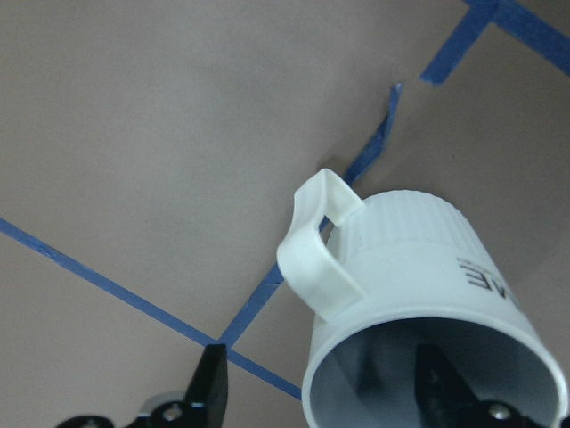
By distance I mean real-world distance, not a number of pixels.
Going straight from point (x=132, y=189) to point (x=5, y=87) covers eight centimetres.
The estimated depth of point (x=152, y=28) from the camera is eighteen centimetres.
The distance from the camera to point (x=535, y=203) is twenty centimetres.
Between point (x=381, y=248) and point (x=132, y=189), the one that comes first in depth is point (x=381, y=248).
